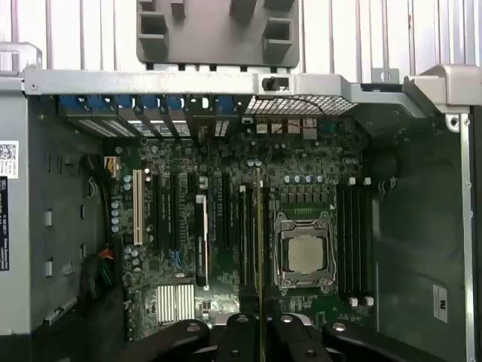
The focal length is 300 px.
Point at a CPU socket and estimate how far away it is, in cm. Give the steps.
Location: (303, 254)
Endpoints: (302, 219), (305, 288)
Size in the image = sqrt((305 - 302)**2 + (288 - 219)**2) = 69 px
True size ~ 8.4 cm
Depth = focal length * true size / size in the image = 300 * 8.4 / 69 = 36.5 cm
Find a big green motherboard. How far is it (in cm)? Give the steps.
Location: (254, 207)
Endpoints: (113, 235), (366, 218)
Size in the image = sqrt((366 - 113)**2 + (235 - 218)**2) = 254 px
True size ~ 31.0 cm
Depth = focal length * true size / size in the image = 300 * 31.0 / 254 = 36.6 cm
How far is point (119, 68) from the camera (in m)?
0.367
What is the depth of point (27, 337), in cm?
19.9
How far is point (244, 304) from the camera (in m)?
0.147
